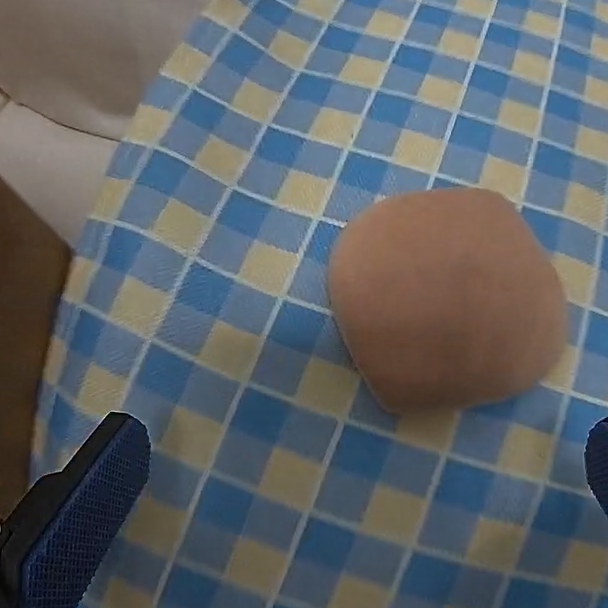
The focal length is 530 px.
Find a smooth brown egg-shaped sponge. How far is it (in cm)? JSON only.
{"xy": [447, 296], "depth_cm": 13.1}
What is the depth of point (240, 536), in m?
0.12
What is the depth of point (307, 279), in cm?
14.8
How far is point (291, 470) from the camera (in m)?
0.13
